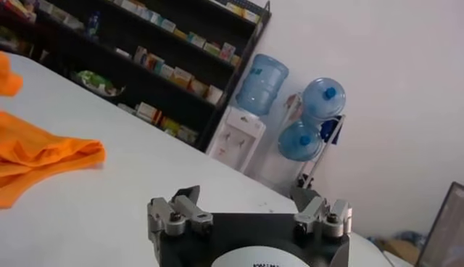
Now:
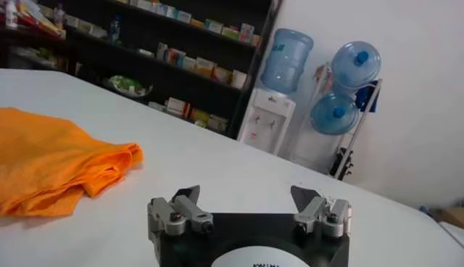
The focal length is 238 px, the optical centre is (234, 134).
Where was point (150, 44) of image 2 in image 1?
[129, 46]
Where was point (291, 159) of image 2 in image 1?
[257, 179]
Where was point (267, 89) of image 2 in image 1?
[240, 109]
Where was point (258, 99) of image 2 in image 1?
[231, 116]
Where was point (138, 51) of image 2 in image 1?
[115, 50]
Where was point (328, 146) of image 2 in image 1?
[291, 171]
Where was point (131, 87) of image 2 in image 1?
[101, 85]
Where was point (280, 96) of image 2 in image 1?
[252, 117]
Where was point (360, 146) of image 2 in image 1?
[321, 174]
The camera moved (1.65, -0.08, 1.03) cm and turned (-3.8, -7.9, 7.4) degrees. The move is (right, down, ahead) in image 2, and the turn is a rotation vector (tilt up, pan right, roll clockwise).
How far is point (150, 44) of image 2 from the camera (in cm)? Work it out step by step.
Match in image 1: (129, 46)
Lens distortion: small
Corrected for the turn = (129, 46) rotated by (3.8, 7.9, -7.4) degrees = (153, 45)
Disparity in x = 153 - 150 = 3 px, too small to triangulate
Depth ≈ 204.3 cm
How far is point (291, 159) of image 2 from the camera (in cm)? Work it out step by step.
Match in image 1: (257, 179)
Lens distortion: small
Corrected for the turn = (257, 179) rotated by (3.8, 7.9, -7.4) degrees = (295, 158)
Disparity in x = 295 - 291 = 4 px, too small to triangulate
Depth ≈ 198.1 cm
